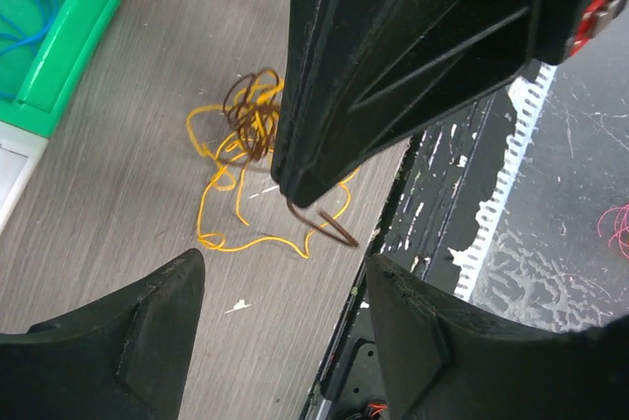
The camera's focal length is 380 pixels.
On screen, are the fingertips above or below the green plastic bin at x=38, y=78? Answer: Below.
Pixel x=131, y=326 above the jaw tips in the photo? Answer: No.
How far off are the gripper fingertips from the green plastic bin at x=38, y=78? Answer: Approximately 20.2 cm.
